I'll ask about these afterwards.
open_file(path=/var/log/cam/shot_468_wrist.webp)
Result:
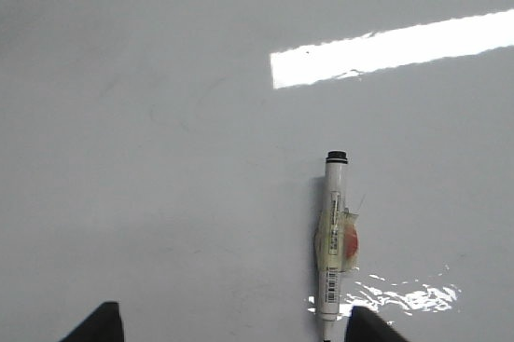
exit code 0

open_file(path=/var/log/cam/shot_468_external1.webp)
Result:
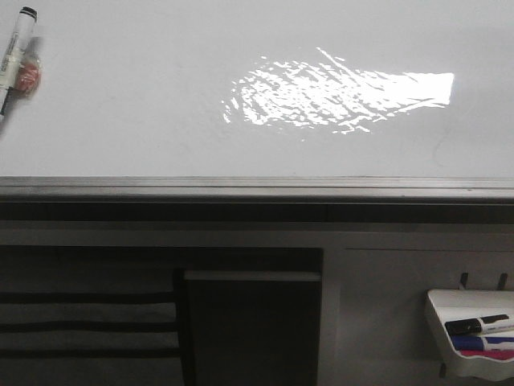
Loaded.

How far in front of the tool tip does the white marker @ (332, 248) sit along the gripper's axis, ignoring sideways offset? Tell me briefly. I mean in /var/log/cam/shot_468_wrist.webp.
Approx. 185 millimetres.

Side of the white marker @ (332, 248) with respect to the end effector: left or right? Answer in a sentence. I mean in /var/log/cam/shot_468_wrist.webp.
The answer is right.

